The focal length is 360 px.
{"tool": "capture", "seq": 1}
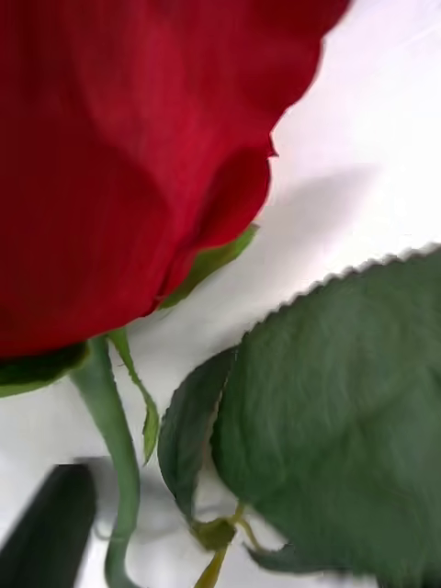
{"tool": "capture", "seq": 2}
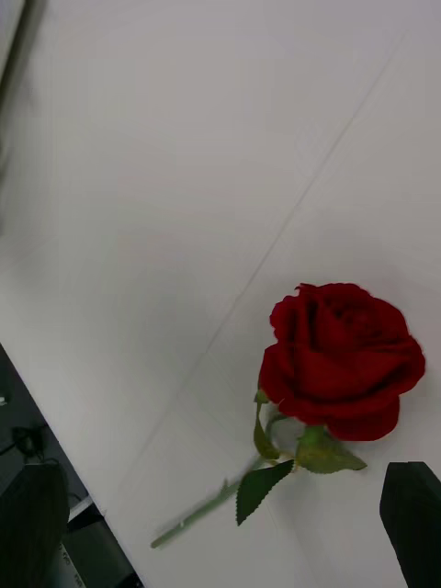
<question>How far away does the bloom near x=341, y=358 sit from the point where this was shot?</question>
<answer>18.5 centimetres</answer>
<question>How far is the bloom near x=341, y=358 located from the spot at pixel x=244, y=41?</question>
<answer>25.8 centimetres</answer>
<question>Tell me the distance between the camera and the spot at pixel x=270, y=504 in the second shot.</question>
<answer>27.3 centimetres</answer>
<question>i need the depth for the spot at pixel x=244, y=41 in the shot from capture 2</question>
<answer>28.5 centimetres</answer>
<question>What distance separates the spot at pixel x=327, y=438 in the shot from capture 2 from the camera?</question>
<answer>23.6 centimetres</answer>
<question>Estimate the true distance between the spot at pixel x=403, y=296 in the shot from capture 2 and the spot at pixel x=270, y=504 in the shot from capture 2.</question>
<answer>18.2 centimetres</answer>
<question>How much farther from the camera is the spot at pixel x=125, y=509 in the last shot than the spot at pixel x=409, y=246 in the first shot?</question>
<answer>28.8 centimetres</answer>
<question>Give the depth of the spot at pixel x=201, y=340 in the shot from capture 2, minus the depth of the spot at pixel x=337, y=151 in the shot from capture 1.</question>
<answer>23.4 centimetres</answer>
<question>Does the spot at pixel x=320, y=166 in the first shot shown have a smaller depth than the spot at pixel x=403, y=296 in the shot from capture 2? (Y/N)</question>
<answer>Y</answer>
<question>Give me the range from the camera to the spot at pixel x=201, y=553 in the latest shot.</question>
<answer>31.1 centimetres</answer>
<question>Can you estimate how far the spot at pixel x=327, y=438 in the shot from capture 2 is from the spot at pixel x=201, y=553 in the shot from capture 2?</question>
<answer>17.3 centimetres</answer>
